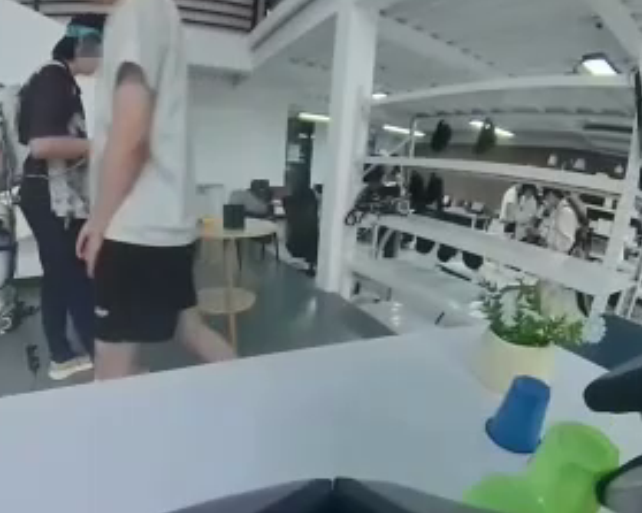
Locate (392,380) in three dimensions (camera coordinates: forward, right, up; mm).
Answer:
(491, 107, -184)

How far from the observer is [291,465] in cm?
32.1

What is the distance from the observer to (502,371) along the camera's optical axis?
473 millimetres

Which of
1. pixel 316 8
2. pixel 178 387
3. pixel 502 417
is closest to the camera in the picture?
pixel 502 417

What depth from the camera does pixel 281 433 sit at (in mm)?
369

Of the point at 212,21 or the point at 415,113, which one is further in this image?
the point at 212,21

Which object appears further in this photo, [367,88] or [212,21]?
[212,21]

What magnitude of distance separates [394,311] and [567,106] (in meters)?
2.050

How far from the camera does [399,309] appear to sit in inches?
121.49

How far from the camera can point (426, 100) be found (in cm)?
223.7

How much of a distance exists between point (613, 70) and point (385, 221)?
2537 mm

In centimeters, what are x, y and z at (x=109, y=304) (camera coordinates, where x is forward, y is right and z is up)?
(76.9, -51.3, -10.6)

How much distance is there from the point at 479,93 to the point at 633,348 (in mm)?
1711

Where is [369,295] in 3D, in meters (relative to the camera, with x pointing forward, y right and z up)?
(3.622, 0.507, -0.405)

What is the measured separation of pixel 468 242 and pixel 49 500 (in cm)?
212.3

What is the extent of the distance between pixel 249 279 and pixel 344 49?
2.254m

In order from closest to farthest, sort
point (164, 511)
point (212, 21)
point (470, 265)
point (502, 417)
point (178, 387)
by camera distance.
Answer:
point (164, 511)
point (502, 417)
point (178, 387)
point (470, 265)
point (212, 21)

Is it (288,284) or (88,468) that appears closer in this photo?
(88,468)

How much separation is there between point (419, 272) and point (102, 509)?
2.803 meters

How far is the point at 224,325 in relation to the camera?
7.639ft

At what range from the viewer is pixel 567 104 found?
169.5 cm

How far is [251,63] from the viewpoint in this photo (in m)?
4.767

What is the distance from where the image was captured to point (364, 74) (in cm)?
277.3
